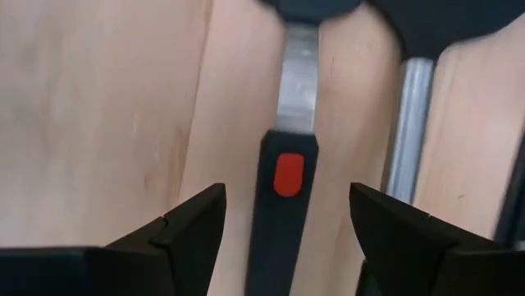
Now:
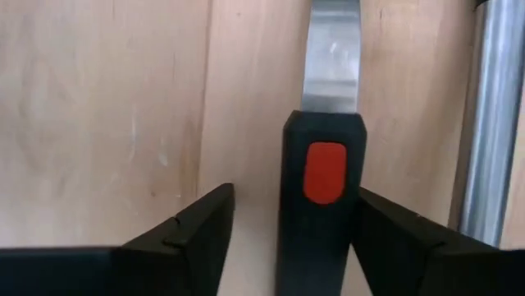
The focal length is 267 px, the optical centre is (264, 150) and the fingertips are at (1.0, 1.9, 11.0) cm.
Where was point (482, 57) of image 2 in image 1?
[402, 100]
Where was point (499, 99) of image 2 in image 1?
[410, 134]
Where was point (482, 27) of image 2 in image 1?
[403, 79]
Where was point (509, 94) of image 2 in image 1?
[417, 131]
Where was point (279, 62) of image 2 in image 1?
[255, 91]
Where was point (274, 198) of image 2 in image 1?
[251, 190]
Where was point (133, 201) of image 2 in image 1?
[128, 186]
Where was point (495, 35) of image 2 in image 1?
[410, 86]
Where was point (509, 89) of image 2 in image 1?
[418, 126]
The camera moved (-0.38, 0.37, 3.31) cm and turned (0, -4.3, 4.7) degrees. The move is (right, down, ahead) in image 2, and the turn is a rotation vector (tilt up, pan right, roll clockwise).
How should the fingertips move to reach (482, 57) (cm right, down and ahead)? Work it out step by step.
In image 1: (402, 100)
Lens distortion: small
Corrected for the turn = (402, 100) rotated by (0, 4.3, -4.7) degrees = (424, 85)
Parallax in x = 424 - 482 = -58 px
Pixels from centre = 424 - 264 = 160 px
Depth = (focal length × move right - pixels from centre × move ahead) / parallax = (267 × (-0.38) - 160 × 3.31) / (-58) = (-101.46 - 529.6) / (-58) = -631.06 / (-58) = 10.9 cm
Right of the camera ≈ 9.1 cm
Down from the camera ≈ -3.9 cm
From the fingertips = (right, down, depth) - fingertips = (9.1, -3.9, 10.9) - (1.0, 1.9, 11.0) = (8.1, -5.8, -0.1) cm
Would closing now pinch that exact spot? no
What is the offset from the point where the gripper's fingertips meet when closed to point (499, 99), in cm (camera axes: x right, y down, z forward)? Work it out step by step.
In image 1: (410, 134)
Lens distortion: small
Corrected for the turn = (410, 134) rotated by (0, 4.3, -4.7) degrees = (435, 120)
Parallax in x = 435 - 499 = -64 px
Pixels from centre = 435 - 264 = 171 px
Depth = (focal length × move right - pixels from centre × move ahead) / parallax = (267 × (-0.38) - 171 × 3.31) / (-64) = (-101.46 - 566.01) / (-64) = -667.47 / (-64) = 10.4 cm
Right of the camera = (x - centre x) × depth / focal length = (499 - 264) × 10.4 / 267 = 9.2 cm
Down from the camera = (y - centre y) × depth / focal length = (99 - 150) × 10.4 / 267 = -2.0 cm
From the fingertips = (right, down, depth) - fingertips = (9.2, -2.0, 10.4) - (1.0, 1.9, 11.0) = (8.2, -3.9, -0.6) cm
Would closing now pinch that exact spot? no
